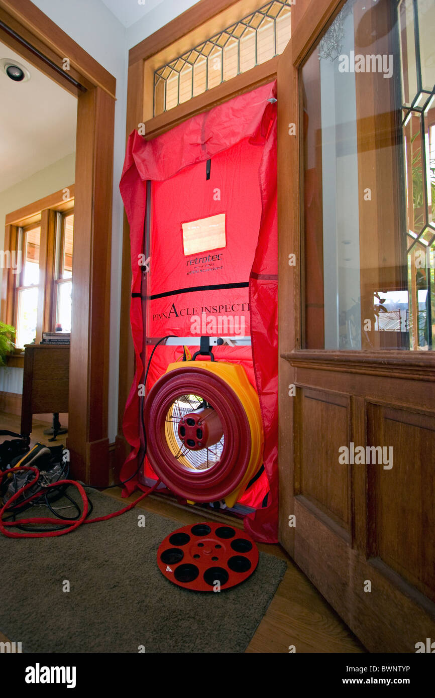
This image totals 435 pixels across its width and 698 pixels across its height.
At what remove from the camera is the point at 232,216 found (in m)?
1.56

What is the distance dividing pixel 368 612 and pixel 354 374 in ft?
2.05

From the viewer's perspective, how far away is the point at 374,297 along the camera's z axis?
99 centimetres

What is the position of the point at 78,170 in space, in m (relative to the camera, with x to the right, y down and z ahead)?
(-0.88, -1.13, 1.96)

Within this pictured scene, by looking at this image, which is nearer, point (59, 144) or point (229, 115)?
point (229, 115)

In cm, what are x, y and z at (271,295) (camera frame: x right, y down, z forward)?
(25, -25, 141)

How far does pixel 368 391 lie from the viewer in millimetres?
856

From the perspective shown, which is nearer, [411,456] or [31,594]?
[411,456]

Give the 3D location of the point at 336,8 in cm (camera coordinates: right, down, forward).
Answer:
(41, -117, 107)

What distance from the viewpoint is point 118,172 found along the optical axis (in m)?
2.06

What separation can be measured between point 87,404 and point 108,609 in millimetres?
1119

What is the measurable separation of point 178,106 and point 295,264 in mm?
1269

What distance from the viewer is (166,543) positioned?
1.24m

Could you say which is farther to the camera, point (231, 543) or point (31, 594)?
point (231, 543)

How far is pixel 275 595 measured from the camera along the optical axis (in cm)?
102

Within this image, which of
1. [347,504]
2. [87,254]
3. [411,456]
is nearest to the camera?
[411,456]

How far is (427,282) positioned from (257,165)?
3.42 feet

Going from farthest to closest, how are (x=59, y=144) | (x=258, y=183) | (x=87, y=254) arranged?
(x=59, y=144)
(x=87, y=254)
(x=258, y=183)

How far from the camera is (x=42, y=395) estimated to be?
2.19m

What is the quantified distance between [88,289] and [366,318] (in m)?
1.55

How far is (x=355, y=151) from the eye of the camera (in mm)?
1103

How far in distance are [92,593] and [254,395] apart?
3.02ft

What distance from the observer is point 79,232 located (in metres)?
1.94
